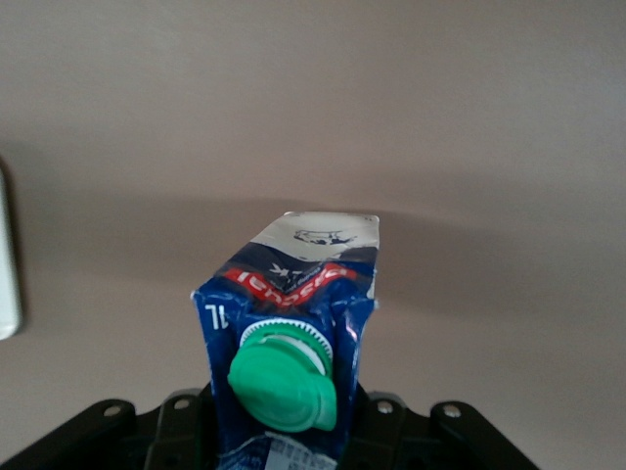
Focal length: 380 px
**Question:** distance camera the green cap
**Answer:** In camera coordinates, the green cap has a depth of 0.102 metres.

**Question:** What's the grasp width for the green cap?
**Answer:** The green cap is roughly 0.030 metres across.

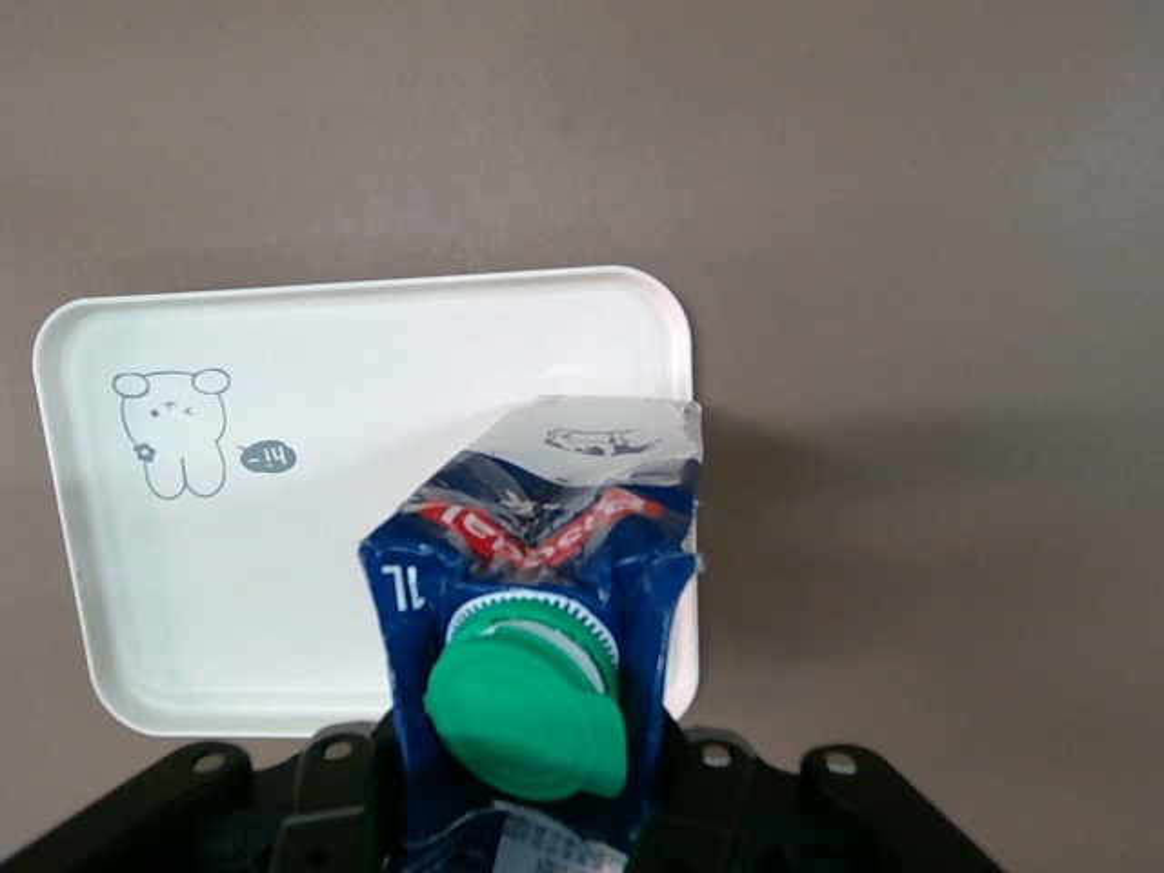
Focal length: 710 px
**Question:** distance camera the green cap
**Answer:** In camera coordinates, the green cap has a depth of 0.101 metres.

